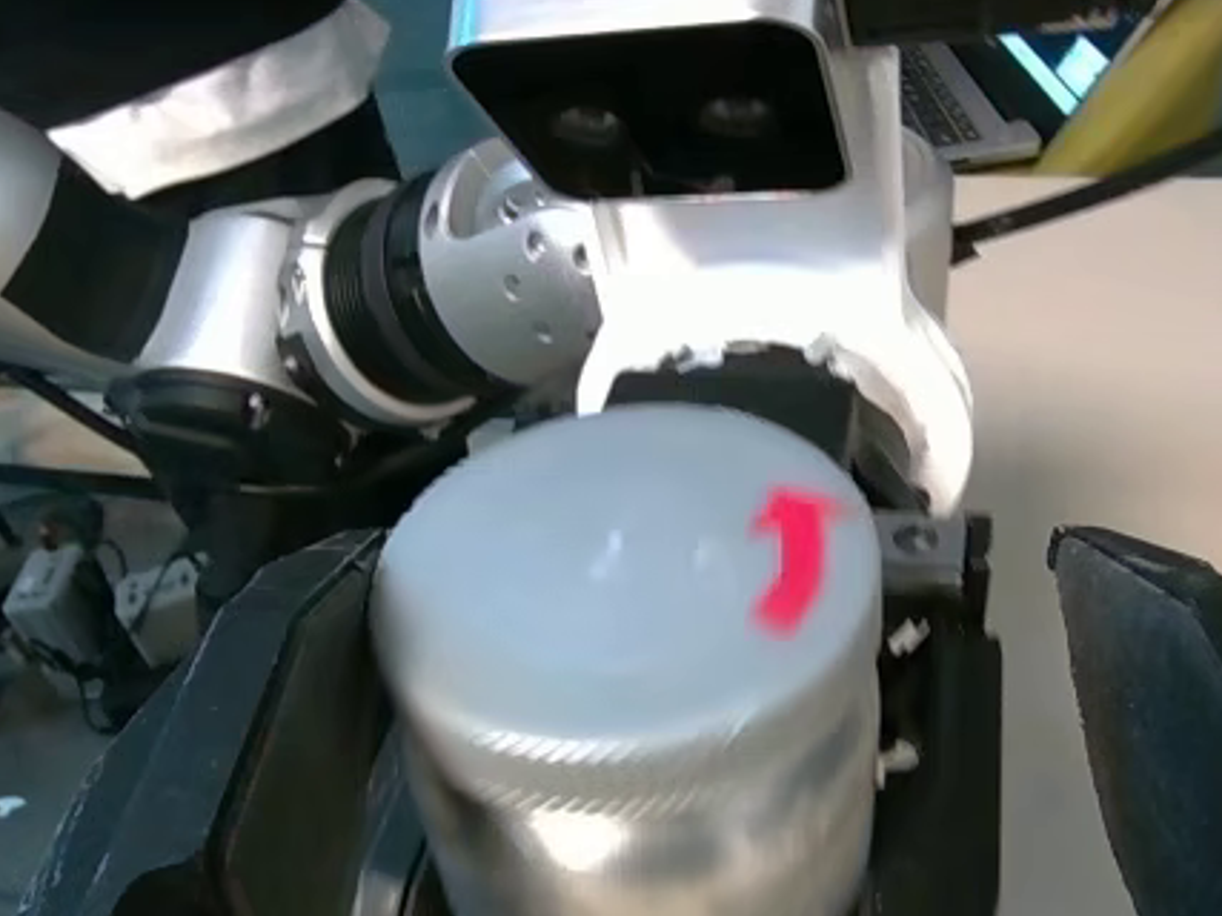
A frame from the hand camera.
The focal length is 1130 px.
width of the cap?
0.051 metres.
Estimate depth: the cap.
0.112 metres.
